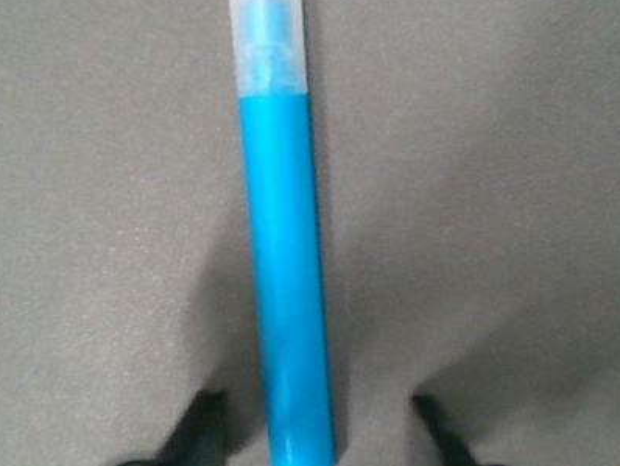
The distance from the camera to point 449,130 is 13.4 centimeters.
